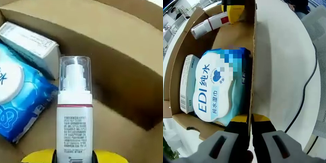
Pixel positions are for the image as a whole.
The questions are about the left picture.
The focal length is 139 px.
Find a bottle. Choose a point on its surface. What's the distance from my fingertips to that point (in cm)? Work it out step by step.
Where the fingertips would meet: pixel (81, 145), depth ≈ 12.8 cm
Bottle: pixel (74, 118), depth ≈ 9.8 cm
Forward = object depth − fingertip depth = 9.8 − 12.8 = -3.0 cm
Right of the fingertips ≈ -0.8 cm
Down from the fingertips ≈ -3.4 cm
Straight-line distance = √(forward² + right² + down²) = √((-3.0)² + (-0.8)² + (-3.4)²) = 4.6 cm
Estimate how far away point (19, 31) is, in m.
0.174
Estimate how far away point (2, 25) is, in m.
0.197
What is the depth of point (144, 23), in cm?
18.4
